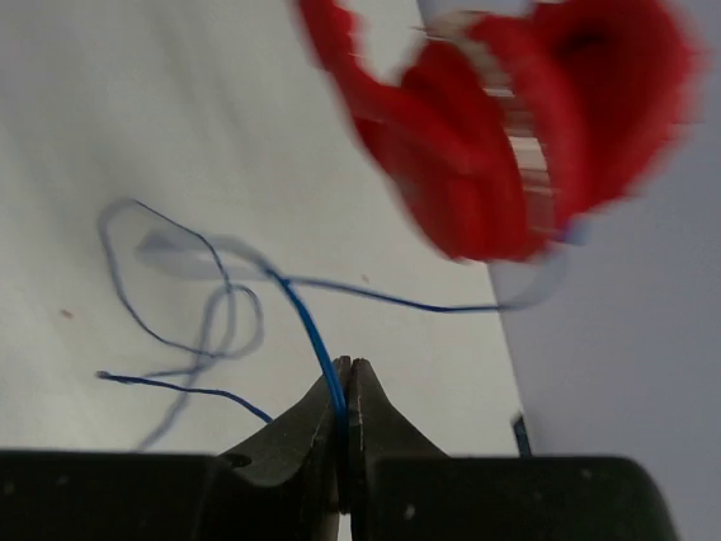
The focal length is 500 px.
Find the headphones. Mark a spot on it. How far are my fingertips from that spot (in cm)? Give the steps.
Where the fingertips would meet: pixel (349, 367), depth ≈ 14.9 cm
Headphones: pixel (518, 123), depth ≈ 15.0 cm
Forward = object depth − fingertip depth = 15.0 − 14.9 = 0.1 cm
Right of the fingertips ≈ 5.1 cm
Down from the fingertips ≈ -7.4 cm
Straight-line distance = √(forward² + right² + down²) = √(0.1² + 5.1² + (-7.4)²) = 9.0 cm
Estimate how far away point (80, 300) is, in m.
0.33
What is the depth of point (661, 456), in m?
0.61
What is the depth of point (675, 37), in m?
0.16
